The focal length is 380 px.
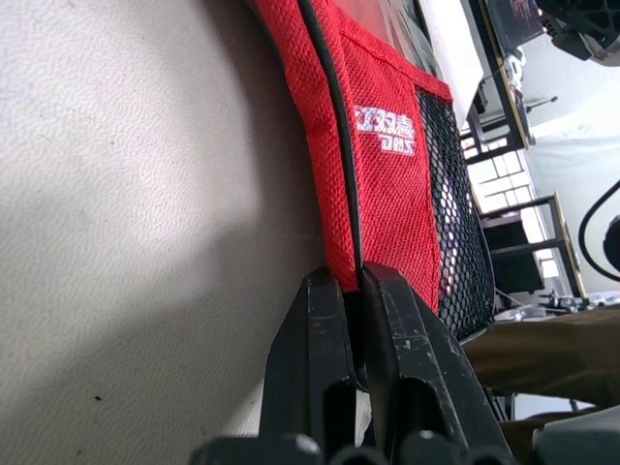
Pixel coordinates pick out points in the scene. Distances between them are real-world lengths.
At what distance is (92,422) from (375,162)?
3.78 inches

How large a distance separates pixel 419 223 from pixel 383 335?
0.08 m

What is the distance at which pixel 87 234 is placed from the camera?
0.07m

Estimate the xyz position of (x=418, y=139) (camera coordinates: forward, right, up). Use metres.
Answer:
(0.149, 0.042, 0.038)

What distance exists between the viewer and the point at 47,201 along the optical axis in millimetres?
68

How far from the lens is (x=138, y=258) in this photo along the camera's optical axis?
0.257 feet

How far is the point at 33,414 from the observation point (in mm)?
61

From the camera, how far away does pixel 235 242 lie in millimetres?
98

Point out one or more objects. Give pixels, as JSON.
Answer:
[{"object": "red fabric band", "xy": [372, 156]}]

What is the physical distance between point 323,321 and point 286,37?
0.07m

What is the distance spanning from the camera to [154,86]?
9.0cm

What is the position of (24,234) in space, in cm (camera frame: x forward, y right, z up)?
(6.4, -4.8, 0.0)

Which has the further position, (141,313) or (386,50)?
(386,50)

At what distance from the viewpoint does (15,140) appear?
6.6 cm

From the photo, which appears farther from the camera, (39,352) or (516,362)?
(516,362)

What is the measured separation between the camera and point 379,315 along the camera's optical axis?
0.07 m

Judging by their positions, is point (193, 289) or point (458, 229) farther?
point (458, 229)

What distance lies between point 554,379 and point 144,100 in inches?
42.00
